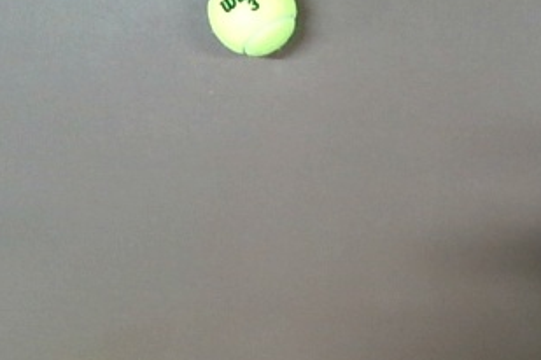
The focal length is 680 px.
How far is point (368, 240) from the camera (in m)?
0.617
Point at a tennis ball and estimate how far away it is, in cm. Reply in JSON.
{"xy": [252, 11], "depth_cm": 51.3}
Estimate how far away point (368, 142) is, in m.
0.596
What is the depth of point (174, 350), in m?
0.648
